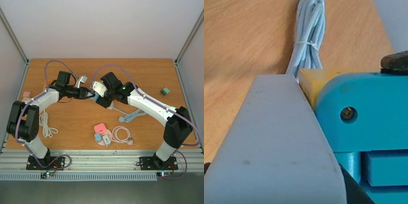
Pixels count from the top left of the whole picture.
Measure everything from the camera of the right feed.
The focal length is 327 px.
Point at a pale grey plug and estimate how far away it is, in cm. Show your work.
Position in the image: (271, 176)
Edge pixels: (206, 170), (341, 170)
Size in pixels = 341 - 206 = 135 px
True size: about 2.7 cm
Distance = focal length * true size / size in pixels = 327 * 2.7 / 135 = 6.5 cm
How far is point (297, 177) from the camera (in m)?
0.062
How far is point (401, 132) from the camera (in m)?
0.109
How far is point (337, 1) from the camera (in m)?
0.520
